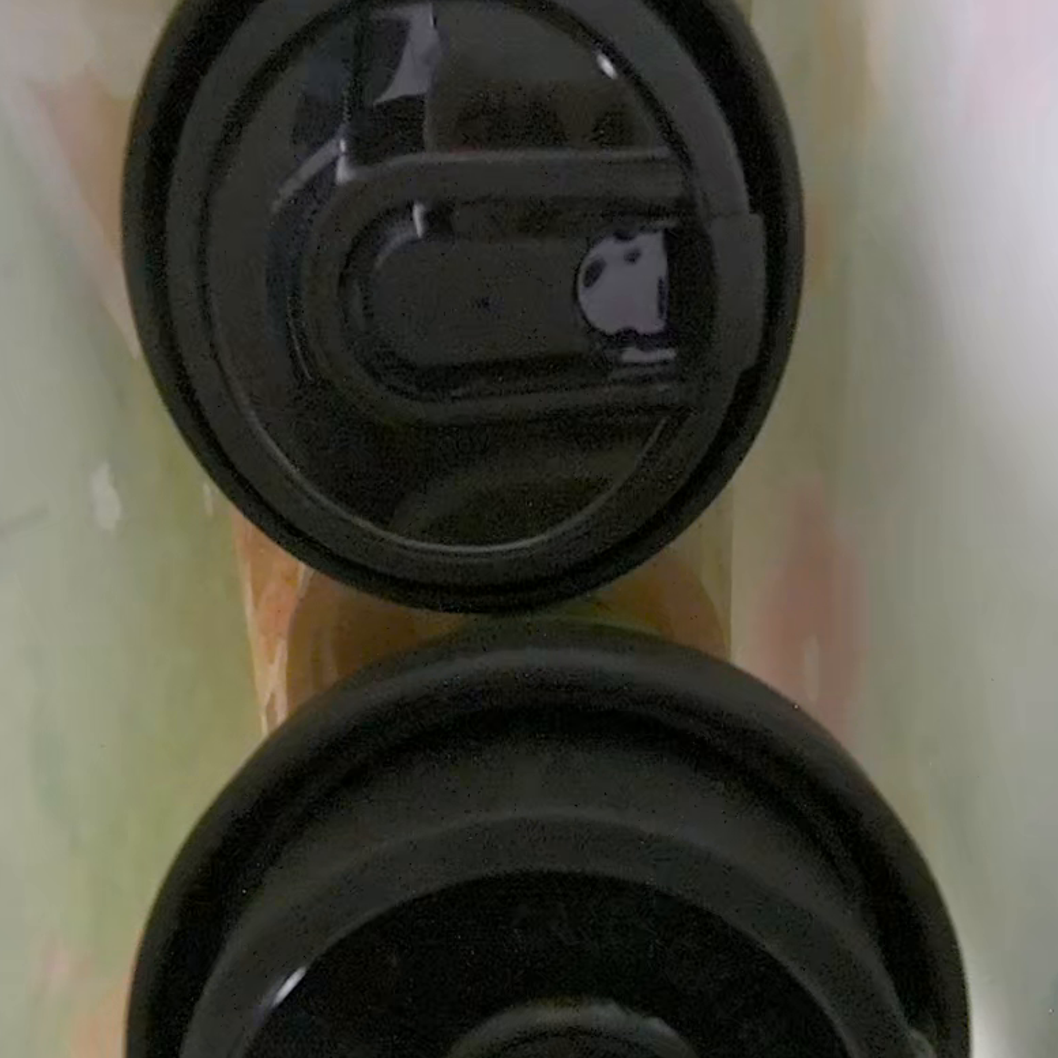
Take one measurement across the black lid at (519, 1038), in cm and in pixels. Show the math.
Real span ≈ 8.3 cm
Opposite edges: (131, 1033), (966, 1044)
Span in pixels = √((966 − 131)² + (1044 − 1033)²) = 835 px
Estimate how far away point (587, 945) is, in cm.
7.6
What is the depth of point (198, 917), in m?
0.094
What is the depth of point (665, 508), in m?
0.113
